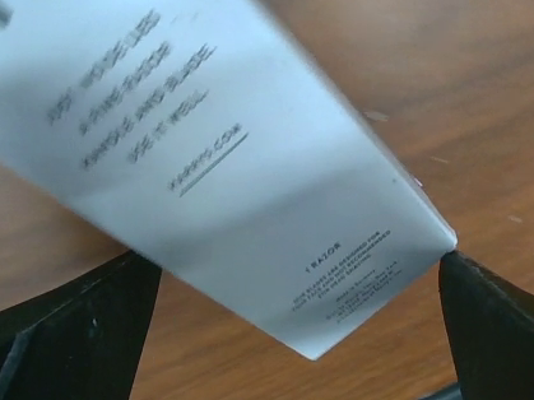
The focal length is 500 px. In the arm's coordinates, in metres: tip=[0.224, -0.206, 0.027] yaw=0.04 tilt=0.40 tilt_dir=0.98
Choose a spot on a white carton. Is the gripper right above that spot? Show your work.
White carton: pixel (91, 46)
Spot straight below the gripper: (296, 259)
Error right in the picture ≈ -0.040 m
Error up in the picture ≈ 0.072 m
Picture right, in the arm's axes = (cos(yaw), sin(yaw)) = (cos(0.04), sin(0.04)) = (0.999, 0.040)
Picture up, in the arm's axes = (-sin(yaw), cos(yaw)) = (-0.040, 0.999)
Move = error right * picture right + error up * picture up = -0.040 * (0.999, 0.040) + 0.072 * (-0.040, 0.999) = (-0.043, 0.070) m
New position = tip + move = (0.224, -0.206) + (-0.043, 0.070) = (0.181, -0.136) m
Distance to move = sqrt((-0.043)^2 + 0.070^2) = 0.082 m
Lined up (within 0.02 m)? 0.082 >= 0.02, so no
